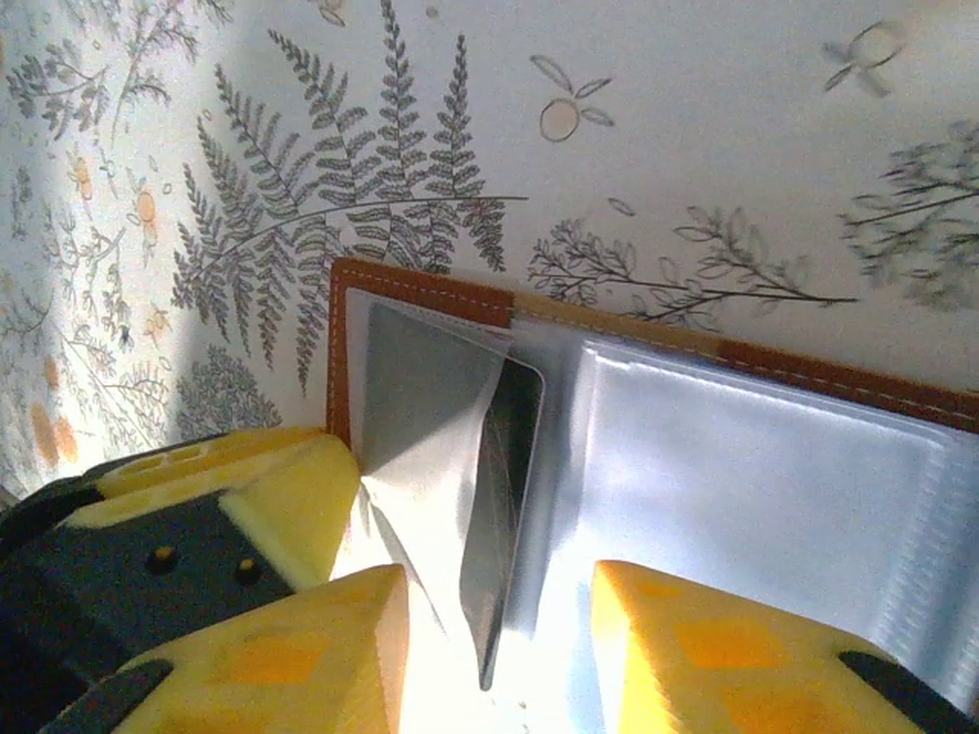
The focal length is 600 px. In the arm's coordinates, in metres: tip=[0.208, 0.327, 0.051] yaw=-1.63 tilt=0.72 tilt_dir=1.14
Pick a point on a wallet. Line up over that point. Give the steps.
Wallet: pixel (536, 439)
Where the gripper would land: (608, 516)
Gap right in the picture ≈ -0.017 m
Gap up in the picture ≈ 0.013 m
Picture right, in the arm's axes = (cos(yaw), sin(yaw)) = (cos(-1.63), sin(-1.63)) = (-0.059, -0.998)
Picture up, in the arm's axes = (-sin(yaw), cos(yaw)) = (0.998, -0.059)
Move = gap right · picture right + gap up · picture up = -0.017 · (-0.059, -0.998) + 0.013 · (0.998, -0.059) = (0.014, 0.016) m
New position = tip + move = (0.208, 0.327) + (0.014, 0.016) = (0.222, 0.343) m
Length of the move = √(0.014² + 0.016²) = 0.021 m
Already lined up (within 0.02 m)? 0.021 ≥ 0.02, so no
